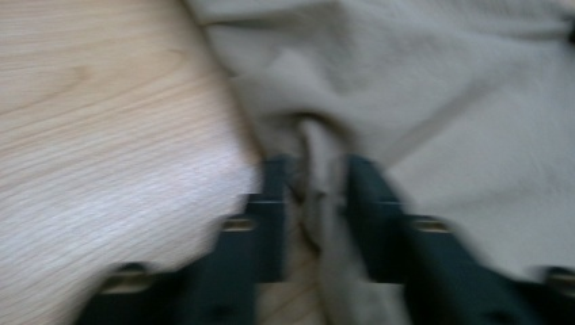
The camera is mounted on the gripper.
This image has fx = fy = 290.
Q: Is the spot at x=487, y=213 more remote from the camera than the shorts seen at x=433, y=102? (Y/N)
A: N
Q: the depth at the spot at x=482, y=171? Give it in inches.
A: 5.4 in
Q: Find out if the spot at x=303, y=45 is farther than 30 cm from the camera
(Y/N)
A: N
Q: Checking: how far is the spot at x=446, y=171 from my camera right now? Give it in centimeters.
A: 12.9 cm
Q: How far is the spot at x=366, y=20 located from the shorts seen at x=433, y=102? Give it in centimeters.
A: 5.3 cm
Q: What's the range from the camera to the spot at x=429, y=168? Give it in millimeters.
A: 127 mm
